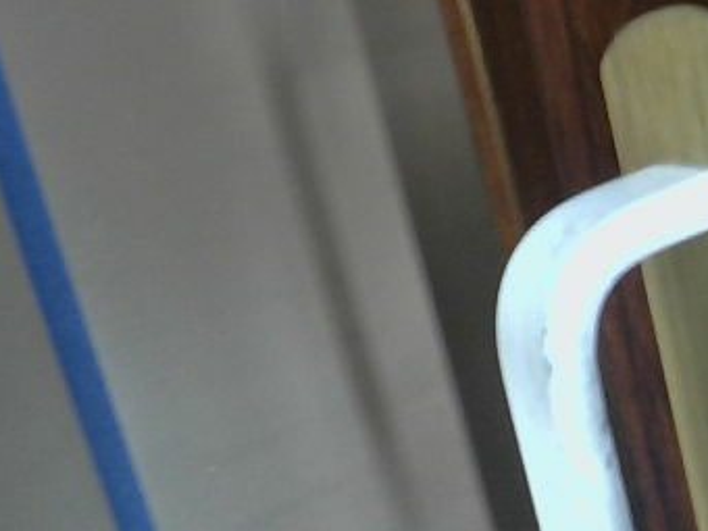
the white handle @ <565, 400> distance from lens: 0.145 metres
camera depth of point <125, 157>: 0.261 metres
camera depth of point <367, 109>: 0.288 metres
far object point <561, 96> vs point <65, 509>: Point <65, 509>
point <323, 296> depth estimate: 0.291 metres
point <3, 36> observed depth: 0.243 metres
